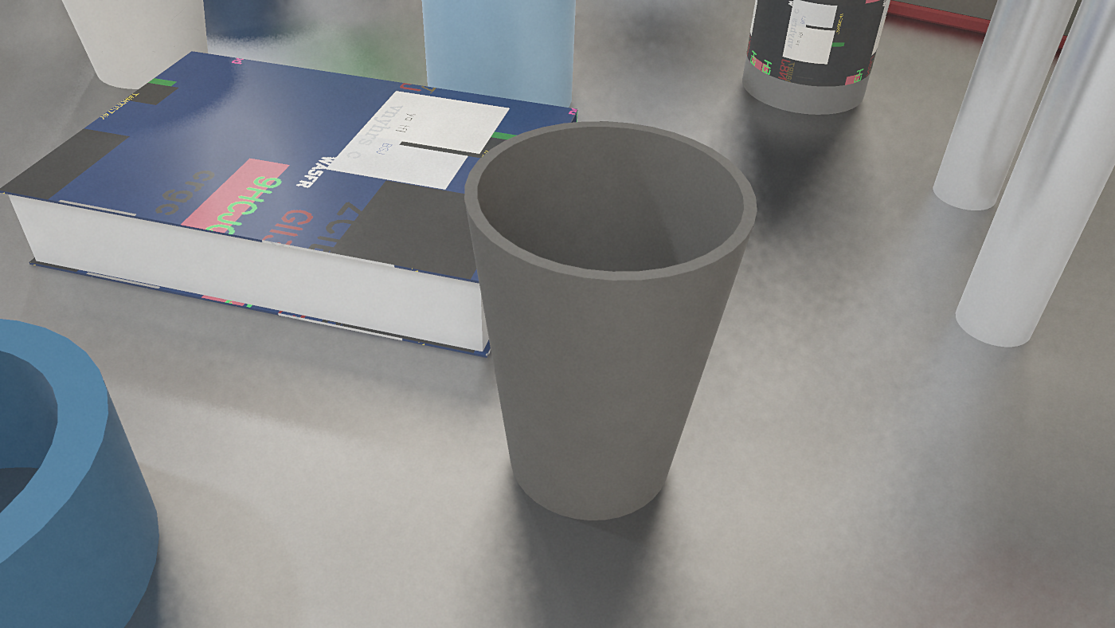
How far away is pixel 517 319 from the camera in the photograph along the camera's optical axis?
20.7cm

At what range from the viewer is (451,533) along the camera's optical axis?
0.822 ft

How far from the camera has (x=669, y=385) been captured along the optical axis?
0.219 m

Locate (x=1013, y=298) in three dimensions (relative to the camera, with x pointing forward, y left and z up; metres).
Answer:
(0.305, -0.154, 0.005)

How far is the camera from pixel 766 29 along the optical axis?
437 millimetres

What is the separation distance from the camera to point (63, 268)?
335 millimetres

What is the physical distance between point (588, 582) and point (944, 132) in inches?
12.22

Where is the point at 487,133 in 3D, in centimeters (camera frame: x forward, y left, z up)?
(35.7, 2.8, 7.1)

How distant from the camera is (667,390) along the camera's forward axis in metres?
0.220

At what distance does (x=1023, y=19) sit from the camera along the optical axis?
13.14 inches

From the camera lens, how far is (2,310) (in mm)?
317

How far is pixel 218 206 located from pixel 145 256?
34 millimetres

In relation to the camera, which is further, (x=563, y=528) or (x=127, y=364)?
(x=127, y=364)

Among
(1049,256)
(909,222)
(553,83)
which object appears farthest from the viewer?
(553,83)

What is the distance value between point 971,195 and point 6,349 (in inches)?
13.93

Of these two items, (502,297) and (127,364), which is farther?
(127,364)

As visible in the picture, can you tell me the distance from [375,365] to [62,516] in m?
0.118
